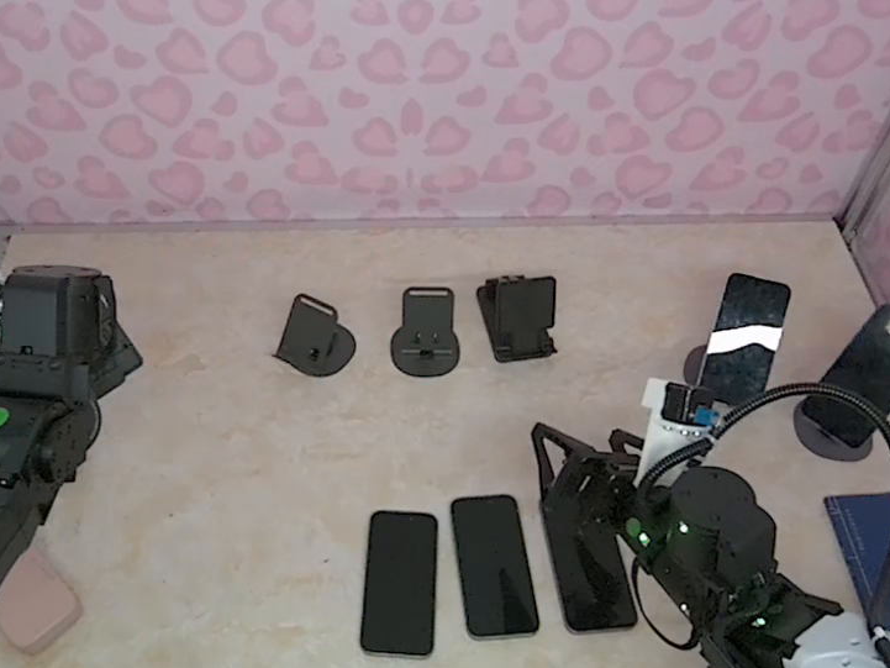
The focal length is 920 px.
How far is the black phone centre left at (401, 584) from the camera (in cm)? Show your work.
Actual size ≈ 14.5 cm
Opposite edges: (401, 510), (401, 657)
Size in pixels = 657 - 510 = 147 px
Depth = focal length × actual size / size in pixels = 920 × 14.5 / 147 = 90.7 cm
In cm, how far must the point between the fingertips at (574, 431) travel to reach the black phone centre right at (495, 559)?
17.0
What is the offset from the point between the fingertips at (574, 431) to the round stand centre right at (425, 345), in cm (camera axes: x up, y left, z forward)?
7.1, 12.5, 20.2
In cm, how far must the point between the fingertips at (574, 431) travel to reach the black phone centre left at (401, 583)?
23.1
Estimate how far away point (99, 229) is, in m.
1.240
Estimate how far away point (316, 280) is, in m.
1.179
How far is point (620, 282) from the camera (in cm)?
118.4
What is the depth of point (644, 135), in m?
1.166
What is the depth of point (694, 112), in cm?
113.9
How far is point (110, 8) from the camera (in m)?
1.018
